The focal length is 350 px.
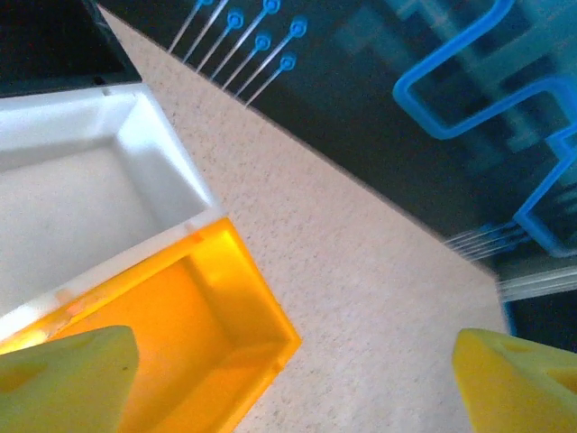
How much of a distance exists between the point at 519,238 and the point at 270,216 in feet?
1.817

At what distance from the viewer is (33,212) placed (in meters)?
0.259

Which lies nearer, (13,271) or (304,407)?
(13,271)

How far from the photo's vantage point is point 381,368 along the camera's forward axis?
1.493 ft

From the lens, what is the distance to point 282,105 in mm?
464

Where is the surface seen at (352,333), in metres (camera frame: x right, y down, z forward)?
(0.082, 0.148, 0.443)

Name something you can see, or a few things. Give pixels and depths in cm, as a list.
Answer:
- white bin (72,180): 28.5 cm
- black bin (54,45): 29.4 cm

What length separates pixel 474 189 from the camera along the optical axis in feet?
1.897

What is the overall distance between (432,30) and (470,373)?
0.381m

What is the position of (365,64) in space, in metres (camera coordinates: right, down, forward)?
(0.089, -0.175, 0.405)

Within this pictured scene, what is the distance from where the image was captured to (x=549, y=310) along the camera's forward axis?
0.787 meters

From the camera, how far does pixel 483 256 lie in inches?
30.26

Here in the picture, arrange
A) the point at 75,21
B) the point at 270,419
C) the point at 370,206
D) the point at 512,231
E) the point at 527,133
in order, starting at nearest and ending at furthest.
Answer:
the point at 75,21
the point at 270,419
the point at 527,133
the point at 370,206
the point at 512,231

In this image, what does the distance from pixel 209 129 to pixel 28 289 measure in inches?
9.53

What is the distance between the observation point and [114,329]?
0.085 metres

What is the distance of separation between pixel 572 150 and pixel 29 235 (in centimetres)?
64.4

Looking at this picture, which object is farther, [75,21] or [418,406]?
[418,406]

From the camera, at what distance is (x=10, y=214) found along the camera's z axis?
249 mm
